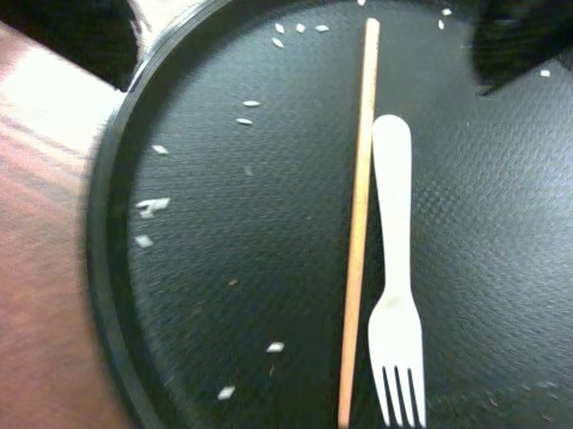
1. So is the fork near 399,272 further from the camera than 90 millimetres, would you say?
Yes
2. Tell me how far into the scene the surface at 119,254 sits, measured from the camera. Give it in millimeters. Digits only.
185
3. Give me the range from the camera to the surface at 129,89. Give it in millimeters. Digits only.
212
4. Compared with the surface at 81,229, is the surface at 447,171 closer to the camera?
No
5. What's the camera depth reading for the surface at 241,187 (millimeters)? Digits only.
210
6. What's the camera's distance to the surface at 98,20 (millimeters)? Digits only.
79
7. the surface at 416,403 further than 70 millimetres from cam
Yes
